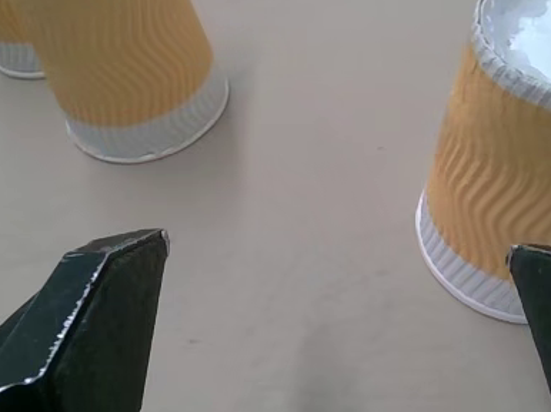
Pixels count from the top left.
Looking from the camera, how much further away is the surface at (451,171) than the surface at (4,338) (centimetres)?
9.4

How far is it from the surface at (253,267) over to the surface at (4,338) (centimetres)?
14.2

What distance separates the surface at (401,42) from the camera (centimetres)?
26.8

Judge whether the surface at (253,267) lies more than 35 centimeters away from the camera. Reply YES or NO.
NO.

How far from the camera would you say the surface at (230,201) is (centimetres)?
22.4

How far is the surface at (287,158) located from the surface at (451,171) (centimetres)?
8.8

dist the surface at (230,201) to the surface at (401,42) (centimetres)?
11.8

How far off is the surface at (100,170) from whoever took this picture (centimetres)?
24.2

